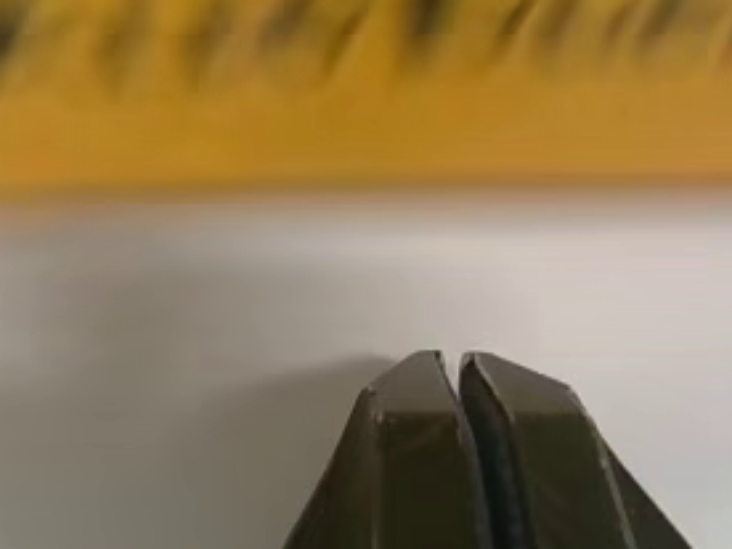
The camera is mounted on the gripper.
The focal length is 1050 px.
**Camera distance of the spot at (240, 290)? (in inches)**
4.2

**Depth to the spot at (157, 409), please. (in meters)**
0.105

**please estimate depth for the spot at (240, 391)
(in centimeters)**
10.6

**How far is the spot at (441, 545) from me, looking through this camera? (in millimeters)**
68

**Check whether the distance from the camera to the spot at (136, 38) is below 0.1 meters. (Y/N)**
Y.

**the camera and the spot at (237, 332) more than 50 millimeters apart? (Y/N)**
Y.

